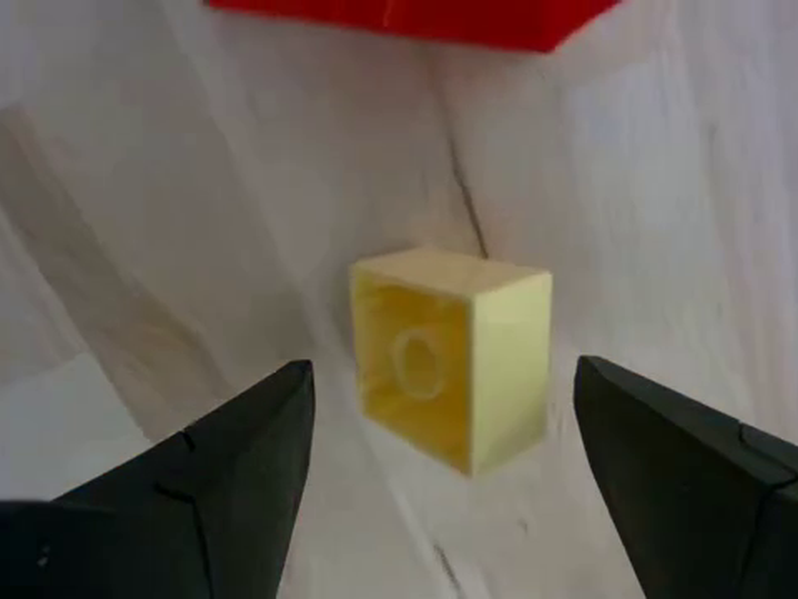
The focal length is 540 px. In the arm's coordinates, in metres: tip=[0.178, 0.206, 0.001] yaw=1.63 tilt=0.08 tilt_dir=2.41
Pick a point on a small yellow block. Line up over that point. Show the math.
Small yellow block: at (449, 353)
Going straight down, the gripper lands at: (459, 390)
Offset right in the picture ≈ -0.005 m
Offset up in the picture ≈ 0.016 m
Picture right, in the arm's axes = (cos(yaw), sin(yaw)) = (cos(1.63), sin(1.63)) = (-0.059, 0.998)
Picture up, in the arm's axes = (-sin(yaw), cos(yaw)) = (-0.998, -0.059)
Move = offset right × picture right + offset up × picture up = -0.005 × (-0.059, 0.998) + 0.016 × (-0.998, -0.059) = (-0.016, -0.006) m
New position = tip + move = (0.178, 0.206) + (-0.016, -0.006) = (0.162, 0.200) m
Distance to move = √((-0.016)² + (-0.006)²) = 0.017 m
Lined up already (within 0.02 m)? 0.017 < 0.02, so yes
